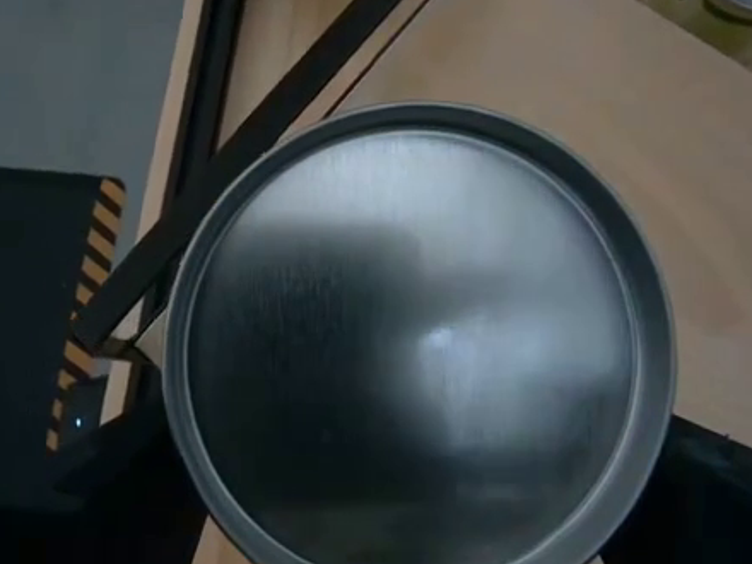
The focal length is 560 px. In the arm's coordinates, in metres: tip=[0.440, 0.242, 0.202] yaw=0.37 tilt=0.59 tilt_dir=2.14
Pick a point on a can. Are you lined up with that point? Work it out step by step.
Can: pixel (744, 23)
Where the gripper would land: (402, 400)
Error right in the picture: about 0.149 m
Error up in the picture: about 0.168 m
Picture right, in the arm's axes = (cos(yaw), sin(yaw)) = (cos(0.37), sin(0.37)) = (0.932, 0.362)
Picture up, in the arm's axes = (-sin(yaw), cos(yaw)) = (-0.362, 0.932)
Move = error right * picture right + error up * picture up = 0.149 * (0.932, 0.362) + 0.168 * (-0.362, 0.932) = (0.078, 0.211) m
Target = tip + move = (0.440, 0.242) + (0.078, 0.211) = (0.518, 0.453) m
Length of the move = sqrt(0.078^2 + 0.211^2) = 0.225 m
Lined up (within 0.02 m)? 0.225 >= 0.02, so no
